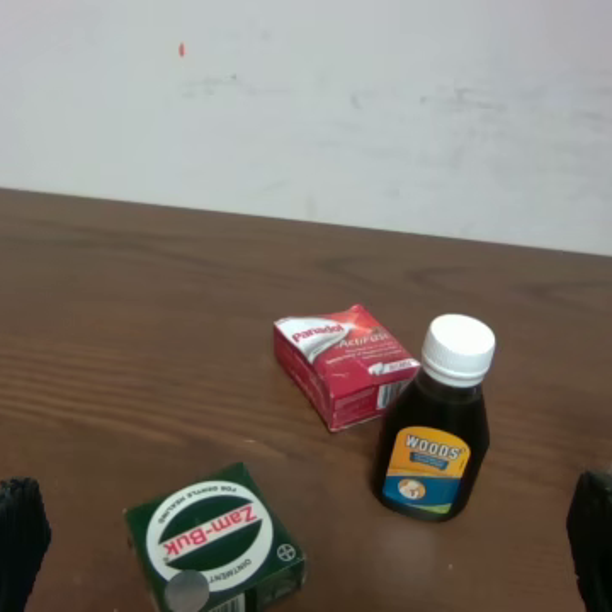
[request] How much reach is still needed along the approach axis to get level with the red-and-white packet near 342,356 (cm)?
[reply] roughly 23.1 centimeters
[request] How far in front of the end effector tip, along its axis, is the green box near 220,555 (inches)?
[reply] roughly 3.8 inches
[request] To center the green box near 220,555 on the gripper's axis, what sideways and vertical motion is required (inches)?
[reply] 1.3 inches left; 5.1 inches down
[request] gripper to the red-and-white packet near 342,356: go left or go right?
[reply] right
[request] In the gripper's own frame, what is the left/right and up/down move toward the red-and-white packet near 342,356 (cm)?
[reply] 3.0 centimeters right; 11.0 centimeters down
